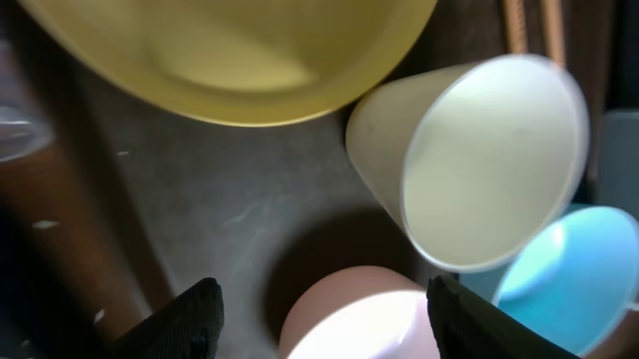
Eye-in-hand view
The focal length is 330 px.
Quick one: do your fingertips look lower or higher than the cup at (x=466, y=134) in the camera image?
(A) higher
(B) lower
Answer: (B) lower
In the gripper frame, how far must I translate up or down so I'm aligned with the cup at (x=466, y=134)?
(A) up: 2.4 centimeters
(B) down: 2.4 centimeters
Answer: (A) up: 2.4 centimeters
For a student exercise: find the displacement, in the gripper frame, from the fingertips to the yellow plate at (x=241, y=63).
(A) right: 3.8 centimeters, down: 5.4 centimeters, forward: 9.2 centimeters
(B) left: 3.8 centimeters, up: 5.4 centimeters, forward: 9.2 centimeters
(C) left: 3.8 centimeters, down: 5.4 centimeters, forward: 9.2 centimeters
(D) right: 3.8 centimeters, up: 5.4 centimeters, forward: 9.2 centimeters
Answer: (B) left: 3.8 centimeters, up: 5.4 centimeters, forward: 9.2 centimeters
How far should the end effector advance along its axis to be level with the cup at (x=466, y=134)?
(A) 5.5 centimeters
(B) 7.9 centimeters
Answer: (B) 7.9 centimeters
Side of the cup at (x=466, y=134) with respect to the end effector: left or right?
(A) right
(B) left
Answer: (A) right
